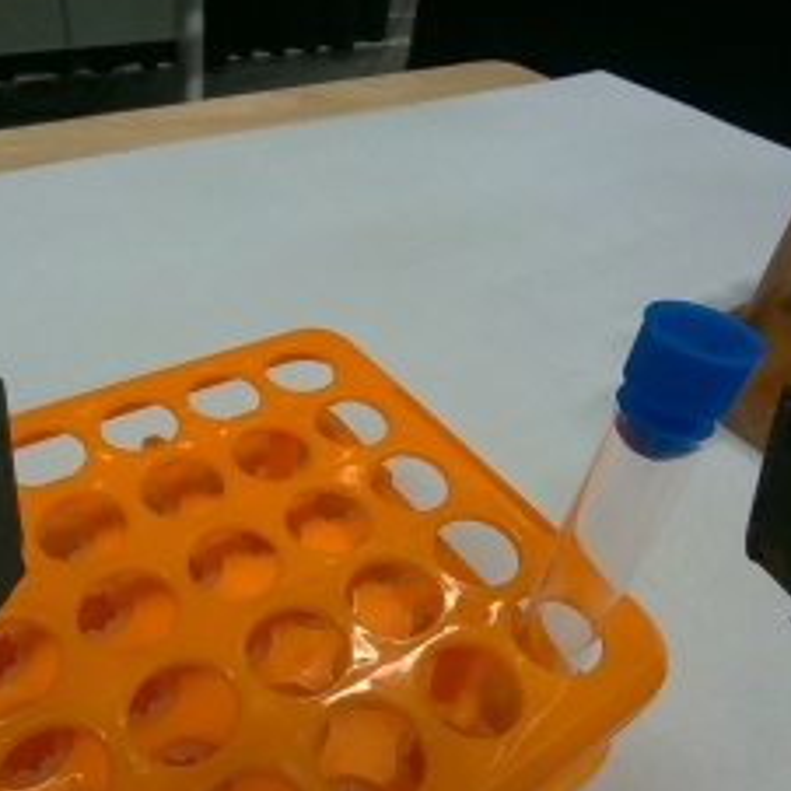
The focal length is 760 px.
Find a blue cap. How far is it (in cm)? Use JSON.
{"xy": [694, 351], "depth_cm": 10.2}
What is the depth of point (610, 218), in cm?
39.7
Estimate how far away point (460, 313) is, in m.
0.316
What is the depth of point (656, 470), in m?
0.116
